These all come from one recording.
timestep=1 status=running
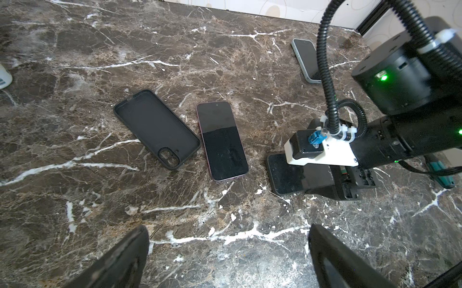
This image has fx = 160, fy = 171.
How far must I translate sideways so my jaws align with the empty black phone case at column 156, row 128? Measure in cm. left: 12.5 centimetres
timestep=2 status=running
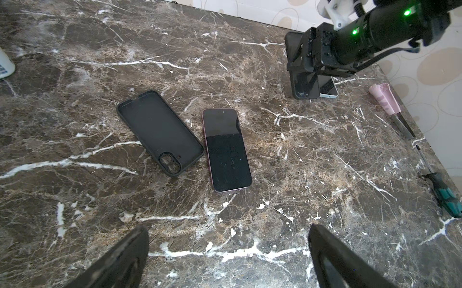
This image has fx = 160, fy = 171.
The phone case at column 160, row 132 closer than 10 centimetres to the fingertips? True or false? false
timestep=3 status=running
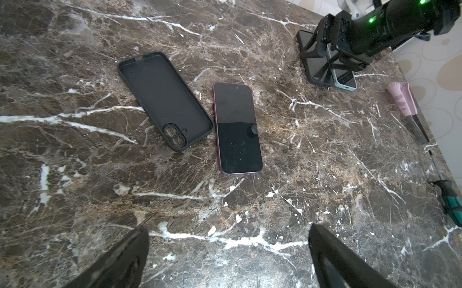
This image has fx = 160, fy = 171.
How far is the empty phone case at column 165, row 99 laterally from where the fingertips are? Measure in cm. left: 9.2 centimetres
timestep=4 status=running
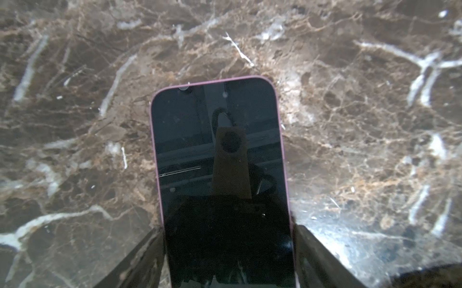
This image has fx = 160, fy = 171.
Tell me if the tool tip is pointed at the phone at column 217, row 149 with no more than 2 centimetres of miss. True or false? false
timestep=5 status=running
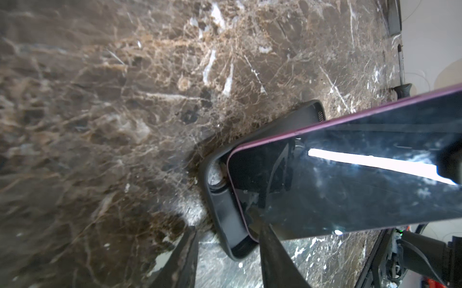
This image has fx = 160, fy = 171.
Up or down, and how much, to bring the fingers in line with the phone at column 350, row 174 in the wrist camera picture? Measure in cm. up: 3.1 centimetres
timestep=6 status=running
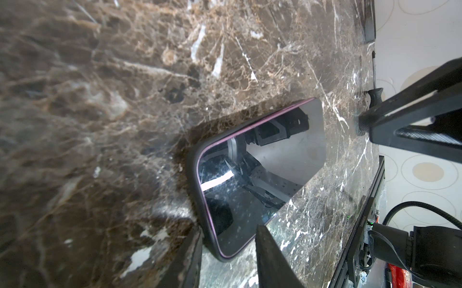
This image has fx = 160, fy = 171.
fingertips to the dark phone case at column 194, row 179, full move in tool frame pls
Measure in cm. left: 1.7 centimetres, up: 3.4 centimetres, forward: 0.7 centimetres
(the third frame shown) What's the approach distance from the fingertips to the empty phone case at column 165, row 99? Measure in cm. about 18.2 centimetres
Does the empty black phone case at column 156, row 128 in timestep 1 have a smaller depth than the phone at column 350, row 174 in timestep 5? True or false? false
